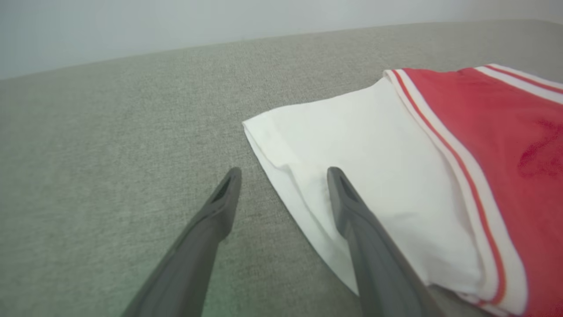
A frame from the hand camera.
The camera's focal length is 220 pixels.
Of the spot at (296, 252) and the spot at (423, 59), the lower depth value goes to the spot at (296, 252).
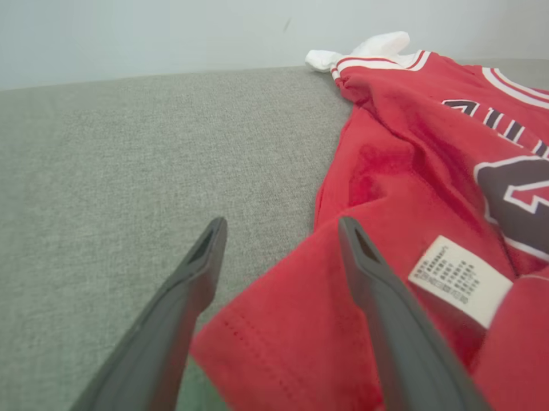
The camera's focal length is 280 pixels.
Of the spot at (395, 229) and the spot at (104, 100), the lower depth value goes to the spot at (395, 229).
